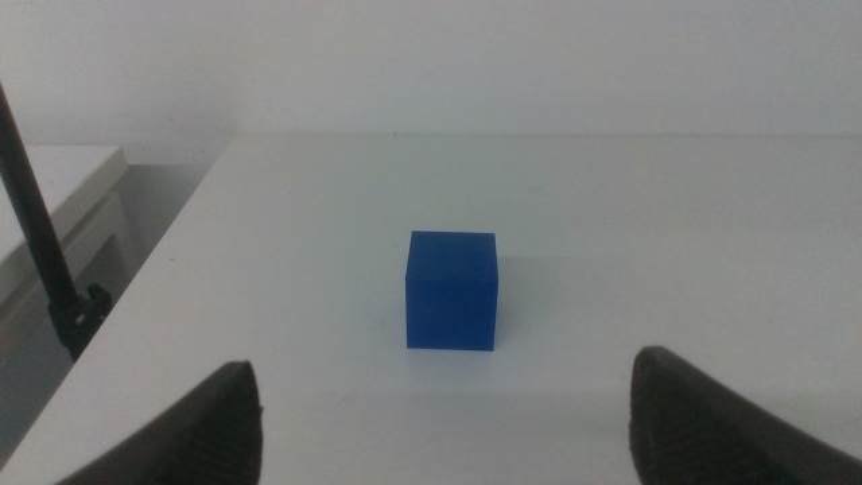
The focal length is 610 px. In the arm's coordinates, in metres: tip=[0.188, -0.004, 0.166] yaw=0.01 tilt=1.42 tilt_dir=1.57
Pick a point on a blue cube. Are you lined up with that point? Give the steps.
Blue cube: pixel (453, 256)
Spot straight below the gripper: below the image
Error right in the image ~ 0.010 m
Error up in the image ~ 0.203 m
Image right, in the arm's axes = (cos(yaw), sin(yaw)) = (cos(0.01), sin(0.01)) = (1.000, 0.010)
Image up, in the arm's axes = (-sin(yaw), cos(yaw)) = (-0.010, 1.000)
Move = error right * image right + error up * image up = 0.010 * (1.000, 0.010) + 0.203 * (-0.010, 1.000) = (0.008, 0.203) m
Target = tip + move = (0.188, -0.004) + (0.008, 0.203) = (0.196, 0.199) m
Length of the move = sqrt(0.008**2 + 0.203**2) = 0.203 m
Lined up (within 0.02 m)? 0.203 >= 0.02, so no
